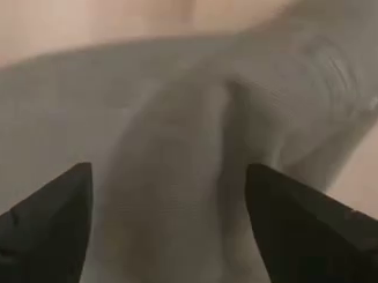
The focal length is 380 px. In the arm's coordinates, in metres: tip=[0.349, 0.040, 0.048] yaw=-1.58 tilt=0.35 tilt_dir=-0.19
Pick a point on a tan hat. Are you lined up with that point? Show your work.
Tan hat: at (234, 137)
Going straight down, the gripper lands at: (160, 161)
Gap right in the image ~ 0.025 m
Gap up in the image ~ 0.010 m
Image right, in the arm's axes = (cos(yaw), sin(yaw)) = (cos(-1.58), sin(-1.58)) = (-0.009, -1.000)
Image up, in the arm's axes = (-sin(yaw), cos(yaw)) = (1.000, -0.009)
Move = gap right * image right + gap up * image up = 0.025 * (-0.009, -1.000) + 0.010 * (1.000, -0.009) = (0.010, -0.025) m
Target = tip + move = (0.349, 0.040) + (0.010, -0.025) = (0.359, 0.015) m
Distance to move = sqrt(0.010**2 + (-0.025)**2) = 0.027 m
Lined up (within 0.02 m)? 0.027 >= 0.02, so no
